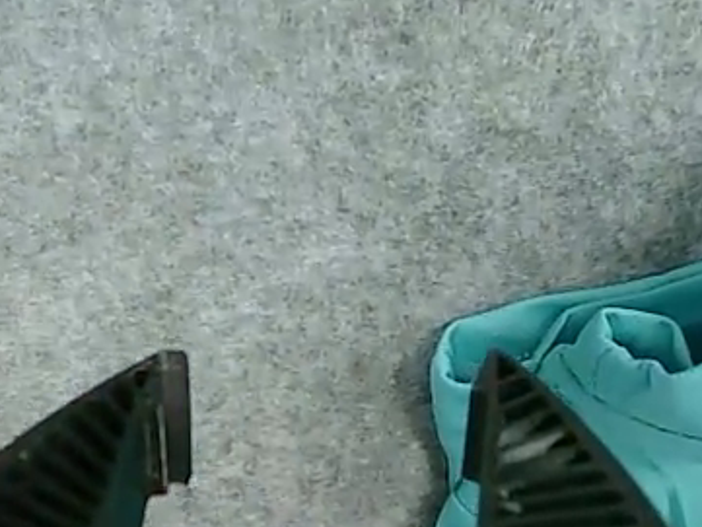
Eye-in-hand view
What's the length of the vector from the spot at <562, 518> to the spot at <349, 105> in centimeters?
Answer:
12.5 centimeters
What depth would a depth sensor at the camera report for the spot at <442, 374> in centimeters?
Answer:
21.4 centimeters
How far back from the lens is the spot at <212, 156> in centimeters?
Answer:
20.2 centimeters
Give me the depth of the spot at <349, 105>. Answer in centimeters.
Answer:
20.3 centimeters
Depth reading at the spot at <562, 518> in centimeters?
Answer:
9.6 centimeters
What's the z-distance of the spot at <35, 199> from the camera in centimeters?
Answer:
19.9 centimeters
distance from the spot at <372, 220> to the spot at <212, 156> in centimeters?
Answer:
4.1 centimeters
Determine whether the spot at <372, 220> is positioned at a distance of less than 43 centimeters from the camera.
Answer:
yes
